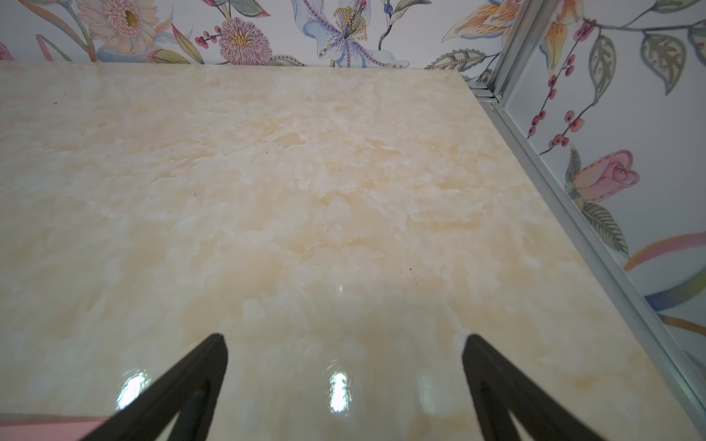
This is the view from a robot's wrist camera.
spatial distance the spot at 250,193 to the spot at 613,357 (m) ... 0.330
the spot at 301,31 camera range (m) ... 0.421
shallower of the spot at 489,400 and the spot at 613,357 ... spot at 489,400
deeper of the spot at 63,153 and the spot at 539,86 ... spot at 539,86
